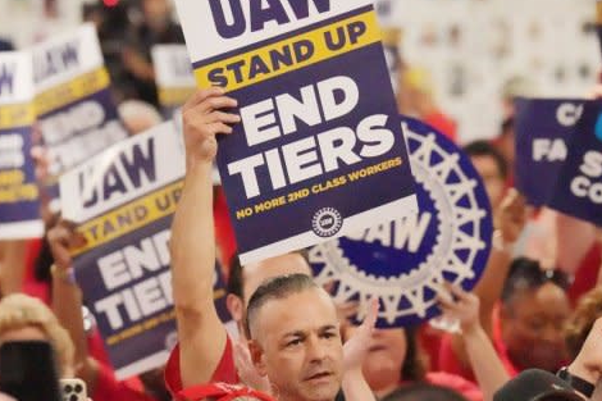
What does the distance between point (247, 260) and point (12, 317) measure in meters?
1.64

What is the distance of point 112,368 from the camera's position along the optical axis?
1333cm

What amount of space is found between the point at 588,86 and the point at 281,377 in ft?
60.9

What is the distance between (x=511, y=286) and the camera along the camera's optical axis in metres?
14.0

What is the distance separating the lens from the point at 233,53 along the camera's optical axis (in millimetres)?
10646

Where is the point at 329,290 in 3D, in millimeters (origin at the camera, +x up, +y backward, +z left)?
(-260, -12323, -83)

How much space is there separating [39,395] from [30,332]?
15.6ft

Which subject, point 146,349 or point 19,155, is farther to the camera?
point 19,155

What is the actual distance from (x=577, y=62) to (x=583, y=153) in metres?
15.3

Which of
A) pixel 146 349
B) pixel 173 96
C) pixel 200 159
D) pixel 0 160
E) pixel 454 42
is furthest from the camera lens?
pixel 454 42

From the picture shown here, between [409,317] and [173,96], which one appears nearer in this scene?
[409,317]

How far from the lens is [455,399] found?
24.1 ft

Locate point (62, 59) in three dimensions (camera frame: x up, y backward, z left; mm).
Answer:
(594, -17940, 1008)

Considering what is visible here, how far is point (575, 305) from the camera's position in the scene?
565 inches

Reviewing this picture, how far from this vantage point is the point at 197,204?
10.3m

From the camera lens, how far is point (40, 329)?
1198 cm

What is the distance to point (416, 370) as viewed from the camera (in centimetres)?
1285

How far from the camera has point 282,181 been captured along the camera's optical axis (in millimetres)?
10570

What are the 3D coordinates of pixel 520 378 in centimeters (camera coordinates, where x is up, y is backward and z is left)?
(-39, -927, -48)

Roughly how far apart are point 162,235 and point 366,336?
2.51 meters

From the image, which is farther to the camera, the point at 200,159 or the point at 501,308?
the point at 501,308

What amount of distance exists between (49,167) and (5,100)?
1.55 metres

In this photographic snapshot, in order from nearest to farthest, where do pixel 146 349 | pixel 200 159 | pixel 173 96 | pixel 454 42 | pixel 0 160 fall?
pixel 200 159 → pixel 146 349 → pixel 0 160 → pixel 173 96 → pixel 454 42
